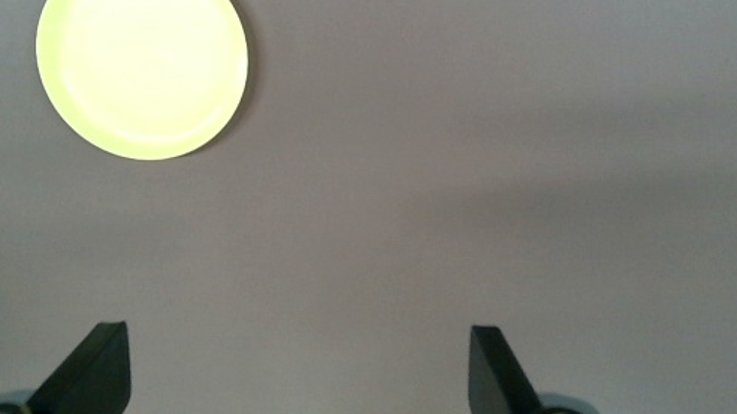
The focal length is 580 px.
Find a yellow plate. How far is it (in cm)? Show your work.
Location: (139, 41)
Edges: (45, 5), (239, 102)
Size in the image = √((239 - 45)² + (102 - 5)²) = 217 px
Real size ≈ 18.8 cm
Depth = focal length · real size / size in the image = 580 · 18.8 / 217 = 50.2 cm
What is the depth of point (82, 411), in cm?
12.2
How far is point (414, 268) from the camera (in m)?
0.566
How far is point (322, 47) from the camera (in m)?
0.522
